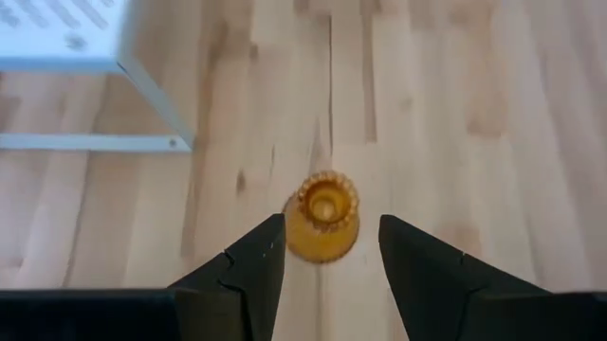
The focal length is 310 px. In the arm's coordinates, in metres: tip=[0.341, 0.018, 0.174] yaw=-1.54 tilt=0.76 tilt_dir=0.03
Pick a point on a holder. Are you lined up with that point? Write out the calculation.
Holder: at (322, 215)
Spot straight below the gripper: (317, 272)
Error right in the picture: about 0.001 m
Error up in the picture: about 0.025 m
Picture right, in the arm's axes = (cos(yaw), sin(yaw)) = (cos(-1.54), sin(-1.54)) = (0.031, -1.000)
Picture up, in the arm's axes = (-sin(yaw), cos(yaw)) = (1.000, 0.031)
Move = error right * picture right + error up * picture up = 0.001 * (0.031, -1.000) + 0.025 * (1.000, 0.031) = (0.025, 0.000) m
Goal = tip + move = (0.341, 0.018) + (0.025, 0.000) = (0.366, 0.018) m
Distance to move = sqrt(0.025^2 + 0.000^2) = 0.025 m
Lined up (within 0.02 m)? 0.025 >= 0.02, so no
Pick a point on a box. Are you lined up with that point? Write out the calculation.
Box: at (66, 39)
Spot straight below the gripper: (317, 272)
Error right in the picture: about -0.144 m
Error up in the picture: about 0.108 m
Picture right, in the arm's axes = (cos(yaw), sin(yaw)) = (cos(-1.54), sin(-1.54)) = (0.031, -1.000)
Picture up, in the arm's axes = (-sin(yaw), cos(yaw)) = (1.000, 0.031)
Move = error right * picture right + error up * picture up = -0.144 * (0.031, -1.000) + 0.108 * (1.000, 0.031) = (0.104, 0.147) m
Goal = tip + move = (0.341, 0.018) + (0.104, 0.147) = (0.445, 0.165) m
Distance to move = sqrt(0.104^2 + 0.147^2) = 0.180 m
Lined up (within 0.02 m)? 0.180 >= 0.02, so no
